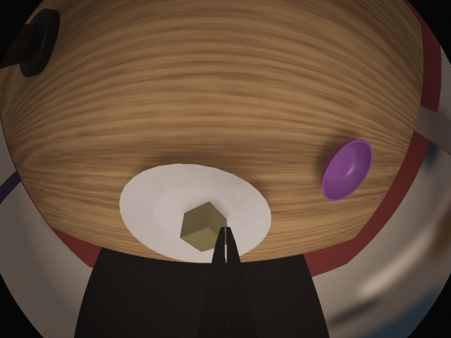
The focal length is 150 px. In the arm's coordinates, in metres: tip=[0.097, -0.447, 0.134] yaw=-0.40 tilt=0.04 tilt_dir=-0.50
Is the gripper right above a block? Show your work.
Block: pixel (202, 227)
Spot straight below the gripper: (222, 188)
Error right in the image ≈ -0.021 m
Error up in the image ≈ -0.025 m
Image right, in the arm's axes = (cos(yaw), sin(yaw)) = (cos(-0.40), sin(-0.40)) = (0.921, -0.389)
Image up, in the arm's axes = (-sin(yaw), cos(yaw)) = (0.389, 0.921)
Move = error right × image right + error up × image up = -0.021 × (0.921, -0.389) + (-0.025) × (0.389, 0.921) = (-0.029, -0.015) m
Goal = tip + move = (0.097, -0.447) + (-0.029, -0.015) = (0.068, -0.462) m
Distance to move = √((-0.029)² + (-0.015)²) = 0.033 m
Lined up (within 0.02 m)? 0.033 ≥ 0.02, so no
